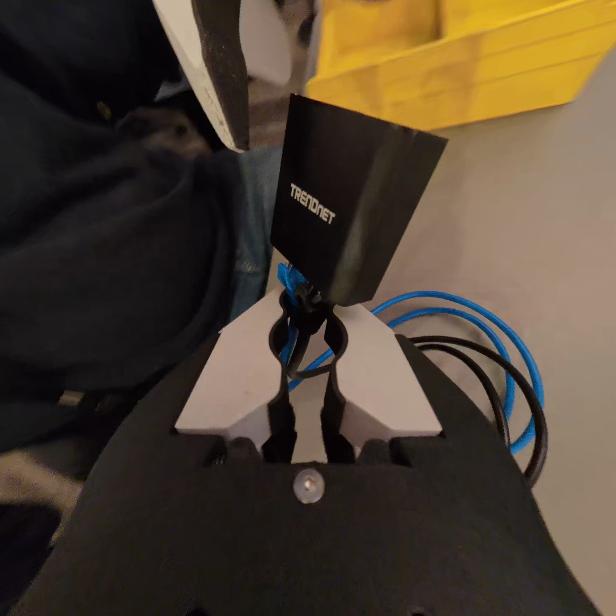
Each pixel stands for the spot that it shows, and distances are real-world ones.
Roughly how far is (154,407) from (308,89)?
35.1 cm

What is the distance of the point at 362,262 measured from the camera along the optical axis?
0.258 feet

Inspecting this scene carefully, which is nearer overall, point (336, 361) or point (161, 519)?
point (161, 519)

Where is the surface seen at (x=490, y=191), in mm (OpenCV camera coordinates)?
(200, -128, 283)

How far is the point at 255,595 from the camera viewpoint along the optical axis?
38 millimetres

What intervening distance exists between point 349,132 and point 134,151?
12.35 inches

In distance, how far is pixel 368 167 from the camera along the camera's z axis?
65mm

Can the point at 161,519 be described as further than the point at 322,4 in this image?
No

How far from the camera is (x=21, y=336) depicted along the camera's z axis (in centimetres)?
20.1

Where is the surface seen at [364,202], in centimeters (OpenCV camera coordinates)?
(1.5, -2.8, 6.9)

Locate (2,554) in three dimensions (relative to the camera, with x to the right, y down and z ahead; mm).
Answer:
(-232, 187, 196)

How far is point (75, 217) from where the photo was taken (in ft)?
0.750

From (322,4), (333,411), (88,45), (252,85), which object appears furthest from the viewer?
(252,85)

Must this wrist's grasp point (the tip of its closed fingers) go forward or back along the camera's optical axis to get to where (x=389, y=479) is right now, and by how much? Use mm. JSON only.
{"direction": "back", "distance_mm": 102}

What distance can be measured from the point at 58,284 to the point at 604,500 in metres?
0.460

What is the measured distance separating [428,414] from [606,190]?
0.343m

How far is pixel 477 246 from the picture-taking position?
0.893 ft

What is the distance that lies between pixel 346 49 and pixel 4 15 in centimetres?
39.9

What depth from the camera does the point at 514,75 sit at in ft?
0.844

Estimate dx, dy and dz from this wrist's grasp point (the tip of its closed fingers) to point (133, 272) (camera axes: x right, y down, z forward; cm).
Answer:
(-17.1, -2.0, 10.1)

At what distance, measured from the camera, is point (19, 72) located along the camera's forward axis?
22.7cm

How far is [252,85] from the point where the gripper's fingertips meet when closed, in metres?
2.041

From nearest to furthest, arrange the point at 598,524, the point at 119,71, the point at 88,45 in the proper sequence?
1. the point at 598,524
2. the point at 88,45
3. the point at 119,71

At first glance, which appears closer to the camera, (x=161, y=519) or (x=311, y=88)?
(x=161, y=519)

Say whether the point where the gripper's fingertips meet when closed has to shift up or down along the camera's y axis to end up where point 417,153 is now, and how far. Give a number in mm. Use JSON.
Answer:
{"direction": "up", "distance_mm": 23}

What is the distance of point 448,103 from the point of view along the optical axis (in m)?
0.290

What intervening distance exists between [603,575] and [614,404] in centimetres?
12.2
